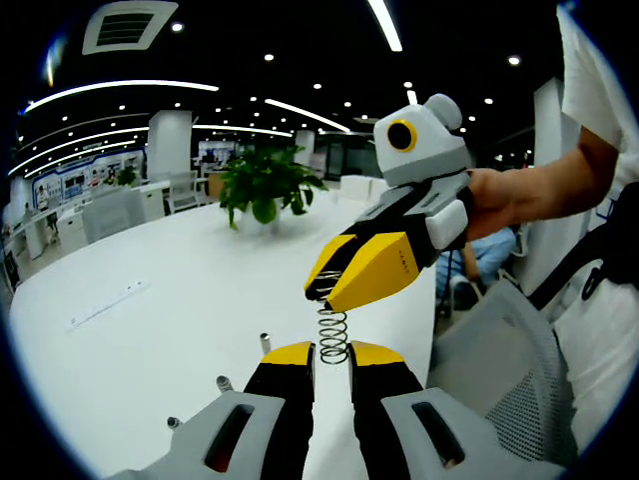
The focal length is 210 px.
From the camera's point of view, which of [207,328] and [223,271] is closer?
[207,328]

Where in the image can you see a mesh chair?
(509, 380)

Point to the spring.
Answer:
(331,335)

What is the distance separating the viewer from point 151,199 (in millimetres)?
1860

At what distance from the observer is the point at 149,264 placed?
44.1 centimetres

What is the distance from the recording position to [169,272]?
16.78 inches

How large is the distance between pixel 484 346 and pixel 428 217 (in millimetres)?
232

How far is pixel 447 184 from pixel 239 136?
6.752 metres

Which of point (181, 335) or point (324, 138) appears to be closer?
point (181, 335)

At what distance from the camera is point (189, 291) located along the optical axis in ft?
1.239

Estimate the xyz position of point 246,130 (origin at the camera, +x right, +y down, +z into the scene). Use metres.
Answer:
(-2.426, -3.389, 5.355)

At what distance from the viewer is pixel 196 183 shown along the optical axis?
2.542 metres

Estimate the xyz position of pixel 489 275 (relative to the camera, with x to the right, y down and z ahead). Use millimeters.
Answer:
(755, 147, 763)

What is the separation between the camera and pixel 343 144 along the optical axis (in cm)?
540.2

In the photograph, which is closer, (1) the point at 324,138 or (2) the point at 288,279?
(2) the point at 288,279

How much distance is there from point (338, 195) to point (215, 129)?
565.9cm

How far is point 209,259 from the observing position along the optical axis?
1.687 ft

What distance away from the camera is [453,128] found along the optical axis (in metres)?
0.139

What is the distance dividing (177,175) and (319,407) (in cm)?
312.0
